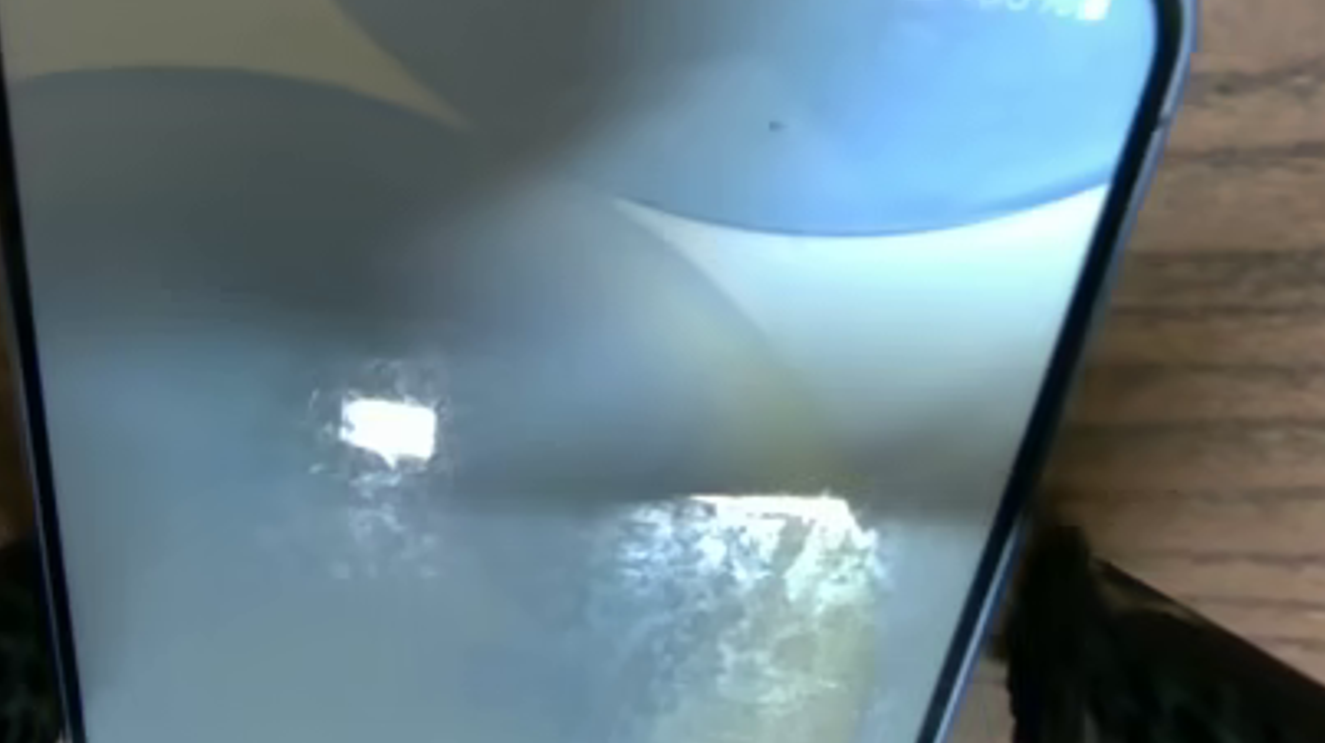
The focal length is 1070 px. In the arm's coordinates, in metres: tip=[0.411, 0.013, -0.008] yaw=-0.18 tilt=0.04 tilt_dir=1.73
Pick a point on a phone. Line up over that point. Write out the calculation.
Phone: pixel (570, 169)
Going straight down, the gripper lands at: (550, 603)
Error right in the image ≈ 0.000 m
Error up in the image ≈ 0.043 m
Image right, in the arm's axes = (cos(yaw), sin(yaw)) = (cos(-0.18), sin(-0.18)) = (0.984, -0.179)
Image up, in the arm's axes = (-sin(yaw), cos(yaw)) = (0.179, 0.984)
Move = error right · image right + error up · image up = 0.000 · (0.984, -0.179) + 0.043 · (0.179, 0.984) = (0.008, 0.042) m
Goal = tip + move = (0.411, 0.013) + (0.008, 0.042) = (0.419, 0.055) m
Length of the move = √(0.008² + 0.042²) = 0.043 m
Already lined up (within 0.02 m)? 0.043 ≥ 0.02, so no
